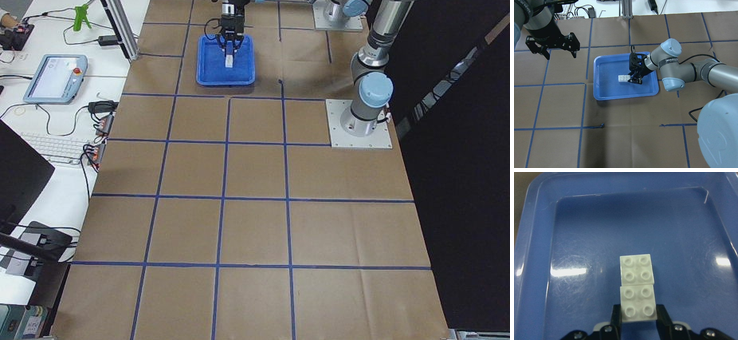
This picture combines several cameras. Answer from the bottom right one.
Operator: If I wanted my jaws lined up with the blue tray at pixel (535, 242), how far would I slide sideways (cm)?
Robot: 11.2 to the left
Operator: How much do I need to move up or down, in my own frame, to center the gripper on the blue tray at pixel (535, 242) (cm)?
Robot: 7.3 up
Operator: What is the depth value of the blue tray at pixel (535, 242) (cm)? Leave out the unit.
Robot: 17.6
